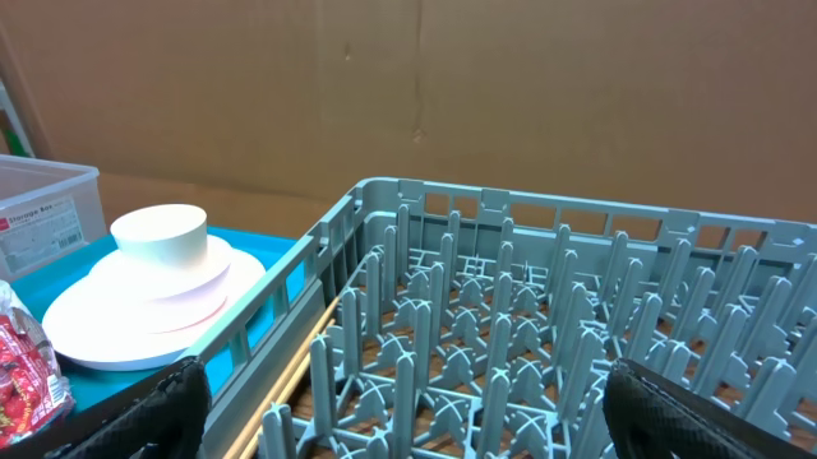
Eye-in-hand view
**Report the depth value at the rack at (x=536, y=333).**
Roughly 35.7 centimetres

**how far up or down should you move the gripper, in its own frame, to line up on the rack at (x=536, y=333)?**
Down by 16.0 centimetres

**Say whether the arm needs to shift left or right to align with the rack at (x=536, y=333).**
Right

